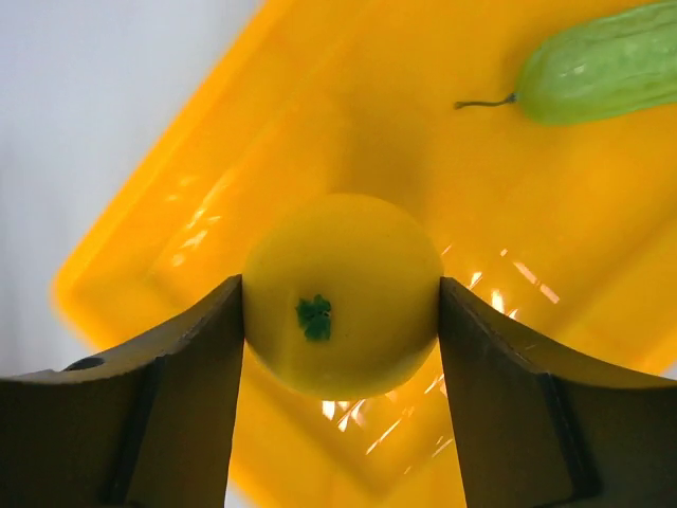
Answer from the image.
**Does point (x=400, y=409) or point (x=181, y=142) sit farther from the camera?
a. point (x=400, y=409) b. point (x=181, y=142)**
a

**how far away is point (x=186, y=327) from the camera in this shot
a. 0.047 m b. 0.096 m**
b

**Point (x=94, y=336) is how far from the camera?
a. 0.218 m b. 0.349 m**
a

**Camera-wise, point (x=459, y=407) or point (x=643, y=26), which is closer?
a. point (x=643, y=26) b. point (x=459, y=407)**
b

